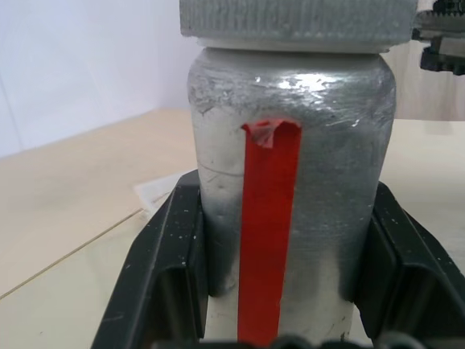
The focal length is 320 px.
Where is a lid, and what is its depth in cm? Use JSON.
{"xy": [298, 14], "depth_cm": 5.3}
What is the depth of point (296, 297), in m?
0.069
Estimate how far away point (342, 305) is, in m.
0.075
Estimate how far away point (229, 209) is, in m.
0.064
